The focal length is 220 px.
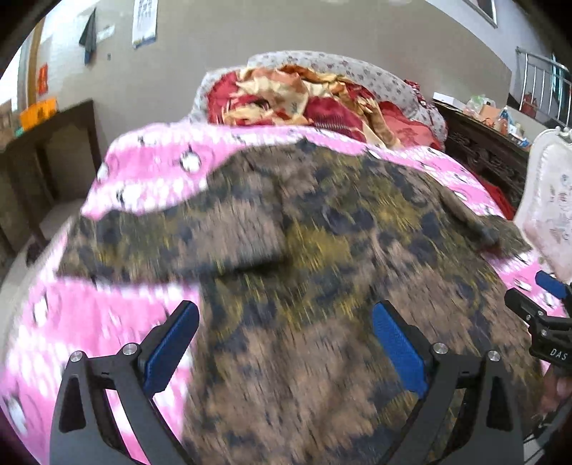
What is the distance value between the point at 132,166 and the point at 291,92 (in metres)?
0.598

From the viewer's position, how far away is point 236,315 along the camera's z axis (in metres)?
0.186

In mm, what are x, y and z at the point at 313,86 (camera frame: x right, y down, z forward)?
(108, -611, 715)

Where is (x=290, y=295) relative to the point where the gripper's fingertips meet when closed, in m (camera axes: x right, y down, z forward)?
(0.004, 0.019, 0.080)

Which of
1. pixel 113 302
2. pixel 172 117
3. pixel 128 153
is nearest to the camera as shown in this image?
pixel 113 302

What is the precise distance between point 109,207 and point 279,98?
0.620 m

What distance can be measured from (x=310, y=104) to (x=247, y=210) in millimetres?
669

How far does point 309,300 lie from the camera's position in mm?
208

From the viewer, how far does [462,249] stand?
11.32 inches

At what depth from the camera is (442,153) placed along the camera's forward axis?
1.791 ft

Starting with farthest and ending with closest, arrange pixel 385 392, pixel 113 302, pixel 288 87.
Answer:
pixel 288 87
pixel 113 302
pixel 385 392

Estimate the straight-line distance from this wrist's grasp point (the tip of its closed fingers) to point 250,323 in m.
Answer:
0.071

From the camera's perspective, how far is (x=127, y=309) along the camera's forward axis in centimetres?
17.2

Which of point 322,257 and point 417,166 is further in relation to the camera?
point 417,166

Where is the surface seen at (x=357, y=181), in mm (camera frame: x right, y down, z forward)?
(116, -95, 338)

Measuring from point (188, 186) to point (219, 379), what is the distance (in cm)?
26.9

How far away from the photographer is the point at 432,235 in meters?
0.297

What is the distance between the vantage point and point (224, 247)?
0.736 feet

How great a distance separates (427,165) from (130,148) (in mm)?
720

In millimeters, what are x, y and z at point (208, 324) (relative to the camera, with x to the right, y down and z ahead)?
(-68, 73, 173)

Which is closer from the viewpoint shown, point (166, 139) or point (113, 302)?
point (113, 302)

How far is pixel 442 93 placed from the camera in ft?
3.348

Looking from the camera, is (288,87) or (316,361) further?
(288,87)

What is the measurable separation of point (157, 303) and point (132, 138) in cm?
34.5

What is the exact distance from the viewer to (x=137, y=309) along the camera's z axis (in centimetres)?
17.6

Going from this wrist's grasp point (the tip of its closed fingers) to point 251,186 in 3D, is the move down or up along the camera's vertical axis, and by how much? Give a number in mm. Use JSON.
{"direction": "up", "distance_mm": 105}

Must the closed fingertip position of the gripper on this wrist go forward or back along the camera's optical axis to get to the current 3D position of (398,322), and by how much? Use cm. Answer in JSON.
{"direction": "back", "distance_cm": 4.6}
